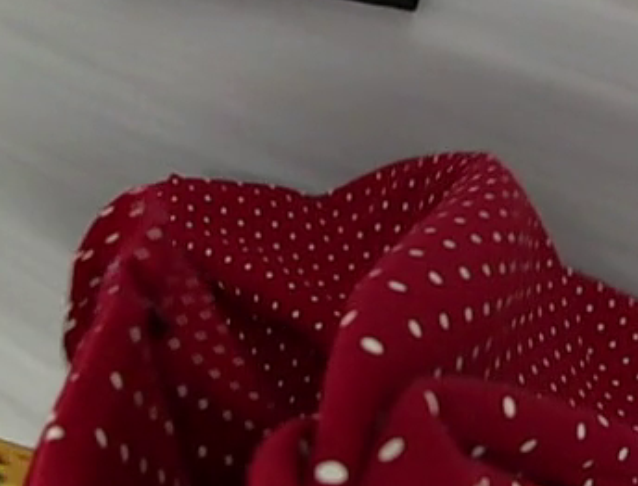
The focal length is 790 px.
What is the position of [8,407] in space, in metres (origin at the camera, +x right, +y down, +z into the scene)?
(-0.184, 0.097, 0.422)

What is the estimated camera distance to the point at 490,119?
0.41 m

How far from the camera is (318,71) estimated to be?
445 millimetres

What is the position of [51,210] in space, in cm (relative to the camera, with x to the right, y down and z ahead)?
(-16.4, -1.7, 45.5)

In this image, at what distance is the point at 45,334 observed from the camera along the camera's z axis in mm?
431

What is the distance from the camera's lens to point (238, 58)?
45.9 centimetres

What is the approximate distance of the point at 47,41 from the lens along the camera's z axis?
0.50 metres

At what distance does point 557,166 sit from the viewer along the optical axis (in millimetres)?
399

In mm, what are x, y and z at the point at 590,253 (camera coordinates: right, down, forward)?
(137, 6, 381)

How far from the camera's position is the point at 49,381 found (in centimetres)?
42.1

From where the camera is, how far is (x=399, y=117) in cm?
42.5

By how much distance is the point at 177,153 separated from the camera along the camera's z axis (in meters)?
0.45
